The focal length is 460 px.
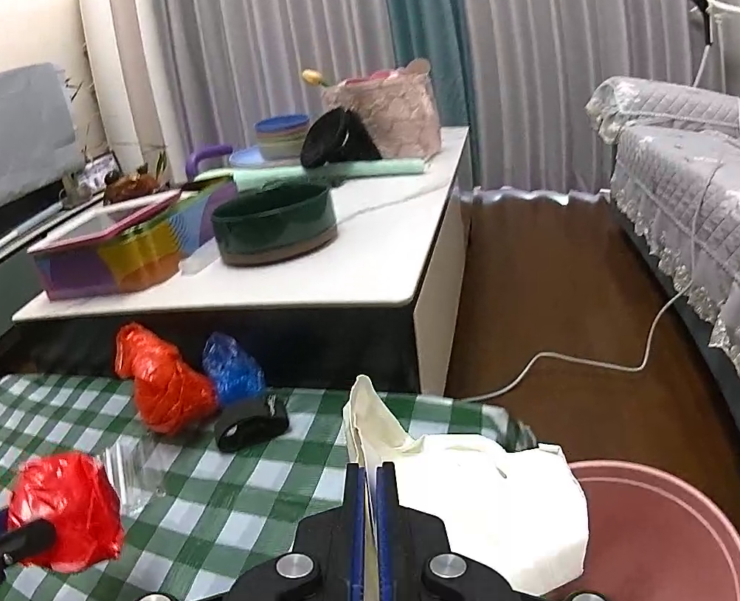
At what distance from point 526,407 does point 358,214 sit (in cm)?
48.0

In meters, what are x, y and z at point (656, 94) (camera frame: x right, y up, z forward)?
(0.991, 0.773, 1.250)

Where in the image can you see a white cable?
(614, 366)

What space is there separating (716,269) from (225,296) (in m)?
0.831

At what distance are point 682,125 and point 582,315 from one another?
903 millimetres

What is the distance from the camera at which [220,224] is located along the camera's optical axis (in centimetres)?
47.2

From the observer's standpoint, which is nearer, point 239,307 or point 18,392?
point 239,307

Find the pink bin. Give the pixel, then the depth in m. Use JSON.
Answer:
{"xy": [665, 564], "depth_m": 0.302}

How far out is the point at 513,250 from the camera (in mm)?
1462

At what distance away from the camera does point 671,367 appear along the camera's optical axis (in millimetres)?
818

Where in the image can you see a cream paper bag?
(488, 512)

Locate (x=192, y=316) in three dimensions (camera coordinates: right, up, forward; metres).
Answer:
(-0.174, -0.012, 0.423)

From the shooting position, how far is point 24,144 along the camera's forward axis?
51.56 inches

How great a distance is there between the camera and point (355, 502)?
0.096 metres

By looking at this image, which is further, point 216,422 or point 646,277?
point 646,277

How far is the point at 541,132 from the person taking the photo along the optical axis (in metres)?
1.902

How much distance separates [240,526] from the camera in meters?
0.298

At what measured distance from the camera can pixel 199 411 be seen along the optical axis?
38.9 cm

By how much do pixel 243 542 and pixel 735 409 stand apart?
2.585 feet

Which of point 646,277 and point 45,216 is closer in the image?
point 646,277
